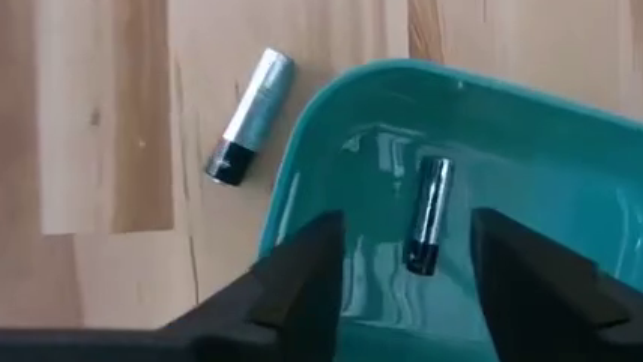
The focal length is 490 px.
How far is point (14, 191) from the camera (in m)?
0.17
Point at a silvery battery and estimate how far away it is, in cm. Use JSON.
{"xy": [250, 137], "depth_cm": 17.0}
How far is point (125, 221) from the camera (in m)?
0.17
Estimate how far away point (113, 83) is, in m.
0.17
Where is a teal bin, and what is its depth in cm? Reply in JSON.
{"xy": [607, 218], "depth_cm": 19.5}
